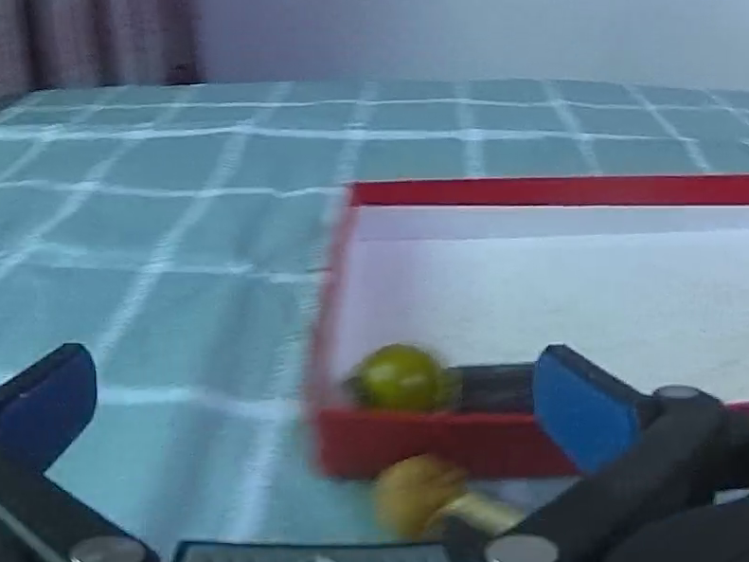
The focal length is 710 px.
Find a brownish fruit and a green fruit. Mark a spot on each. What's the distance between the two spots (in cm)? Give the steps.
Brownish fruit: pixel (418, 493), depth ~ 19.9 cm
Green fruit: pixel (401, 374), depth ~ 24.0 cm
Difference in the image plane ~ 2.7 cm
Depth difference = 24.0 - 19.9 = 4.1 cm
Distance = sqrt(difference in the image plane**2 + depth difference**2) = sqrt(2.7**2 + 4.1**2) = 4.9 cm
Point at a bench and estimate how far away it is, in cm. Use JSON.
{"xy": [110, 244], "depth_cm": 40.4}
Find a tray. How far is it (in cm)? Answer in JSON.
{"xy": [432, 439], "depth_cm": 21.5}
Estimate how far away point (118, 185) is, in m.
0.486
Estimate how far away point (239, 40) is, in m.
1.385
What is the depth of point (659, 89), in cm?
66.4
